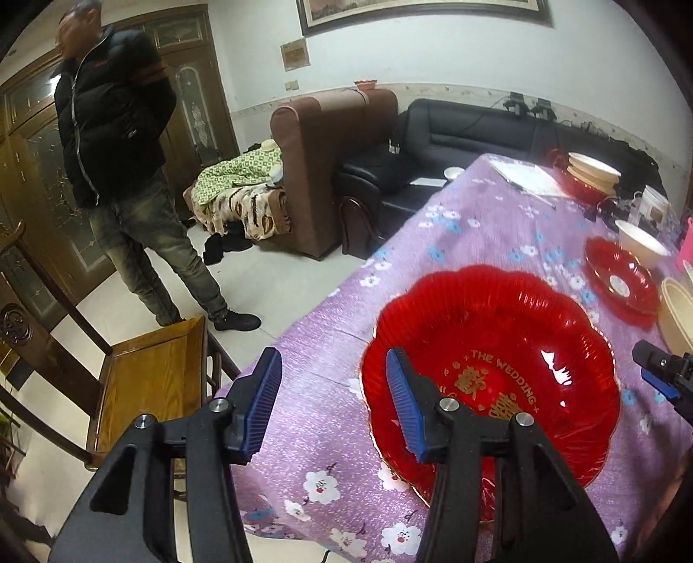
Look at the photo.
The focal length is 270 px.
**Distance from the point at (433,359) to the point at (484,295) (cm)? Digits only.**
7.3

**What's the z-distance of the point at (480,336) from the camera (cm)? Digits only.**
19.8

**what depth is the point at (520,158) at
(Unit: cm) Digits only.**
105.7

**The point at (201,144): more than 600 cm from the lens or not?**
No

